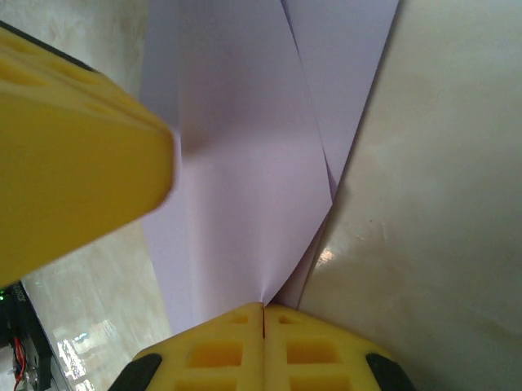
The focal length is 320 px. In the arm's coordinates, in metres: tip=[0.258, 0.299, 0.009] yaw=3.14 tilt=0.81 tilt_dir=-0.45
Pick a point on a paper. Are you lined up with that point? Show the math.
Paper: pixel (265, 129)
Going straight down, the gripper lands at: (268, 317)
Gap right in the image ≈ 0.001 m
Gap up in the image ≈ 0.054 m
Image right, in the arm's axes = (cos(yaw), sin(yaw)) = (cos(3.14), sin(3.14)) = (-1.000, 0.002)
Image up, in the arm's axes = (-sin(yaw), cos(yaw)) = (-0.002, -1.000)
Move = gap right * image right + gap up * image up = 0.001 * (-1.000, 0.002) + 0.054 * (-0.002, -1.000) = (-0.001, -0.054) m
Goal = tip + move = (0.258, 0.299) + (-0.001, -0.054) = (0.257, 0.245) m
Distance to move = sqrt((-0.001)^2 + (-0.054)^2) = 0.054 m
Lined up (within 0.02 m)? 0.054 >= 0.02, so no
